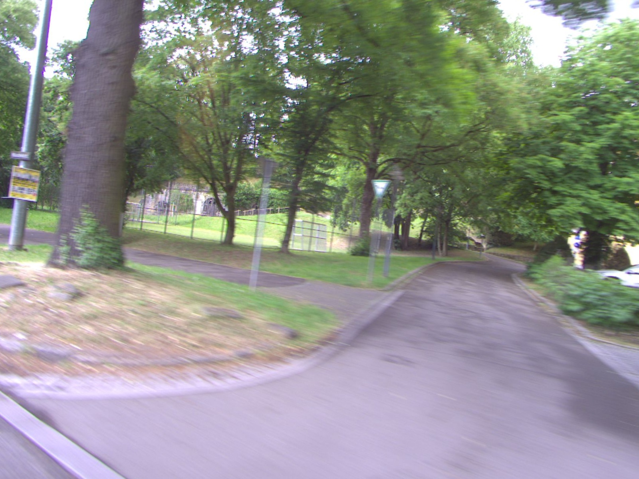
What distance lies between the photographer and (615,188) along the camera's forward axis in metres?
19.3

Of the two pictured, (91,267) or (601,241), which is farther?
(601,241)

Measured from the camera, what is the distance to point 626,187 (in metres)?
17.7

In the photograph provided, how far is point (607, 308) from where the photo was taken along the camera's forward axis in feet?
29.2

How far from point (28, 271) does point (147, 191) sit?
20.3 metres

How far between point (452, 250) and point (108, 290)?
132ft

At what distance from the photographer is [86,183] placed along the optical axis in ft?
20.4

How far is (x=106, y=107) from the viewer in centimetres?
625

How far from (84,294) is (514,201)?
29350 mm

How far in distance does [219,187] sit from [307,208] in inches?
222

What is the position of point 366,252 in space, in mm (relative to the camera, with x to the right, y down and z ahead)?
(2794, 738, 23495)

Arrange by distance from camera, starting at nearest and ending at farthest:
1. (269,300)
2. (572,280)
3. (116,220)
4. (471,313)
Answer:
(116,220), (269,300), (471,313), (572,280)

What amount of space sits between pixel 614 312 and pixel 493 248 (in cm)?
4167

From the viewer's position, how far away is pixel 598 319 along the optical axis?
901 cm

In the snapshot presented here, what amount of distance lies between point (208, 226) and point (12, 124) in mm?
35728

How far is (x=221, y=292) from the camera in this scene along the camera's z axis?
7.13 m

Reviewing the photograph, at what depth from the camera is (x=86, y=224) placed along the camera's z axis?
20.5ft

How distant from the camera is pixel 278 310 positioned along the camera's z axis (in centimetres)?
701

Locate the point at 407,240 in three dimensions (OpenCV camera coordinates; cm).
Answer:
(1001, 14, 4459)

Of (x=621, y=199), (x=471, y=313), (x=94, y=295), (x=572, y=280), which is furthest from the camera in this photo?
(x=621, y=199)

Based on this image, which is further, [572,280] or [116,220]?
[572,280]

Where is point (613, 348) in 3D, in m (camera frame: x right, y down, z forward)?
(5.78, 2.07, 7.49)

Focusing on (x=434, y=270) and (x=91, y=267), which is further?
(x=434, y=270)
